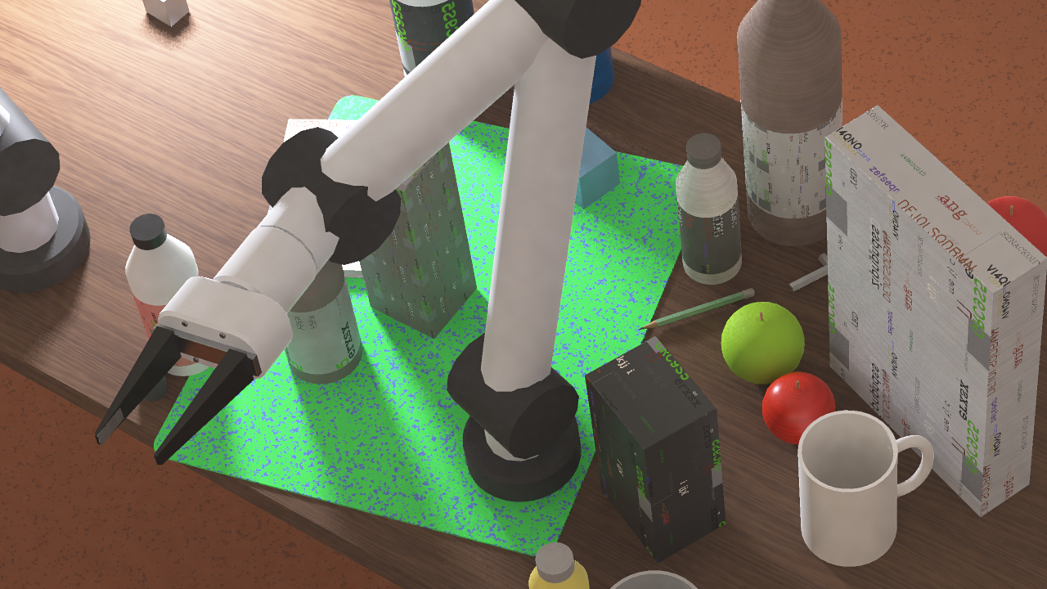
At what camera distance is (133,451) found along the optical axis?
312.1 centimetres

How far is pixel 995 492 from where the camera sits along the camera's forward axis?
2.201m

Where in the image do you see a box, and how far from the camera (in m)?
[932, 307], 2.080 m

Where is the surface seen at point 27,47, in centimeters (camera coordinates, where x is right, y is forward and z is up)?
(-49.9, 267.2, 24.9)

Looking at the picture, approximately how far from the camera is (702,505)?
2.196 m

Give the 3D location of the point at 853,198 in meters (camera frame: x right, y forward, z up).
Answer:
(0.261, 2.101, 0.076)

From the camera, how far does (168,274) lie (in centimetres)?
229.1

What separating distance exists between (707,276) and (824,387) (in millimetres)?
186

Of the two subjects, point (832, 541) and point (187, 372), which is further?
point (187, 372)

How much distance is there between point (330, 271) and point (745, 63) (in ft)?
1.300

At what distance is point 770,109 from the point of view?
2.273 m

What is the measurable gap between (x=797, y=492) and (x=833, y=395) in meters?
0.089

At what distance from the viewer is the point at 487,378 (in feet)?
7.192

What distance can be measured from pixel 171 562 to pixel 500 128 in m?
0.769

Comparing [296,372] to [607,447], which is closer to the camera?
[607,447]

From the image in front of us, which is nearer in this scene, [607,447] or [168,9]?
[607,447]

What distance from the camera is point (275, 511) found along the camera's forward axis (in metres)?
2.313

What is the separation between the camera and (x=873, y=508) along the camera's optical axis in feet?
7.017
